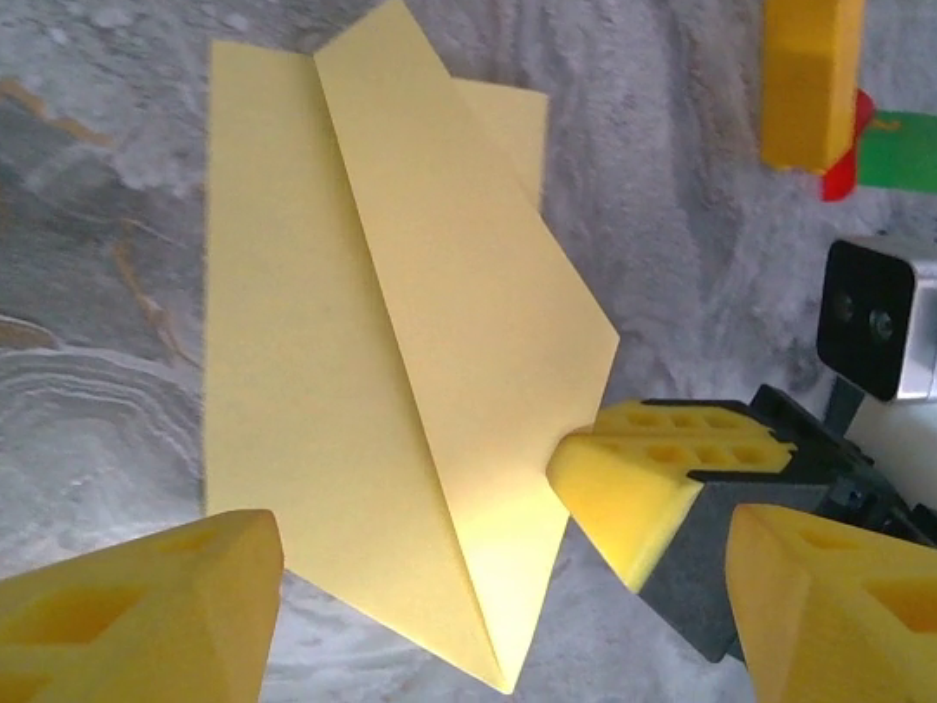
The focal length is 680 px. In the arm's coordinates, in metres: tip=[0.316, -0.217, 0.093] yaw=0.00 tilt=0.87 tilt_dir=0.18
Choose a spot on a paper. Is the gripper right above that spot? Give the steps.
Paper: at (407, 340)
Where the gripper would land: (217, 383)
Gap right in the image ~ 0.045 m
Gap up in the image ~ -0.001 m
Image right, in the arm's axes = (cos(yaw), sin(yaw)) = (cos(0.00), sin(0.00)) = (1.000, 0.000)
Image up, in the arm's axes = (-sin(yaw), cos(yaw)) = (0.000, 1.000)
Move = gap right * image right + gap up * image up = 0.045 * (1.000, 0.000) + (-0.001) * (0.000, 1.000) = (0.045, -0.001) m
Target = tip + move = (0.316, -0.217) + (0.045, -0.001) = (0.361, -0.218) m
Distance to move = sqrt(0.045**2 + (-0.001)**2) = 0.045 m
Lined up (within 0.02 m)? 0.045 >= 0.02, so no
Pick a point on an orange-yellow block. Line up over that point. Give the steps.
Orange-yellow block: at (813, 16)
Where the gripper would land: (217, 383)
Gap right in the image ~ 0.259 m
Gap up in the image ~ 0.084 m
Image right, in the arm's axes = (cos(yaw), sin(yaw)) = (cos(0.00), sin(0.00)) = (1.000, 0.000)
Image up, in the arm's axes = (-sin(yaw), cos(yaw)) = (0.000, 1.000)
Move = gap right * image right + gap up * image up = 0.259 * (1.000, 0.000) + 0.084 * (0.000, 1.000) = (0.259, 0.084) m
Target = tip + move = (0.316, -0.217) + (0.259, 0.084) = (0.575, -0.133) m
Distance to move = sqrt(0.259**2 + 0.084**2) = 0.272 m
Lined up before the move (within 0.02 m)? 0.272 >= 0.02, so no
